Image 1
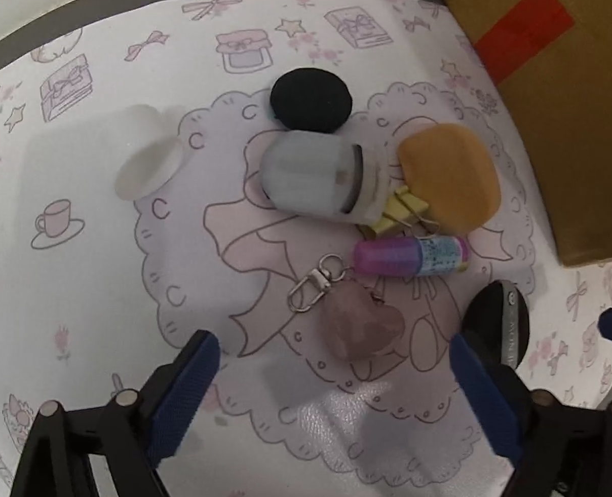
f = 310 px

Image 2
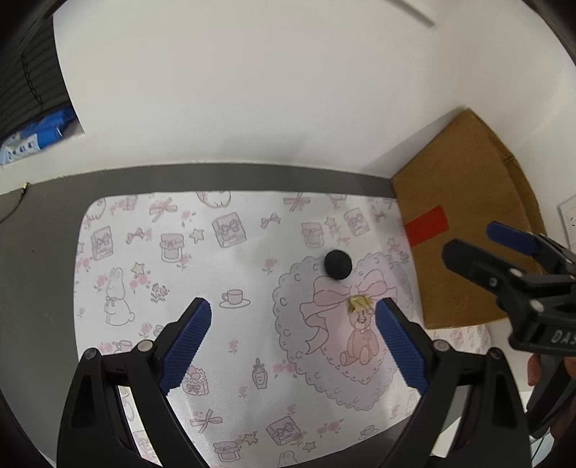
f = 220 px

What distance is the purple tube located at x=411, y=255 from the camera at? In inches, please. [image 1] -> about 5 inches
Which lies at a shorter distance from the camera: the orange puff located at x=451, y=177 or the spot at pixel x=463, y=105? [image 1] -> the orange puff located at x=451, y=177
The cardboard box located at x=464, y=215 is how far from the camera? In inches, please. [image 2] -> about 9 inches
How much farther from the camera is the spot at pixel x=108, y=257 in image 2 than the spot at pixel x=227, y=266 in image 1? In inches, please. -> 3 inches
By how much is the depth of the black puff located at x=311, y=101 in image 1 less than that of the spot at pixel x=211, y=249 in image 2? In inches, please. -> 4 inches
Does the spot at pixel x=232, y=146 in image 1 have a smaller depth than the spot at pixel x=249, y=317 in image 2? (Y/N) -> Y
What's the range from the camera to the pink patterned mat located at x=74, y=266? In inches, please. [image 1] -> about 4 inches
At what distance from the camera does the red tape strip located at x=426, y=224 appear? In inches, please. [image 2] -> about 12 inches
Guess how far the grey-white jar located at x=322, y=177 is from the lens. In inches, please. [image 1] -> about 5 inches
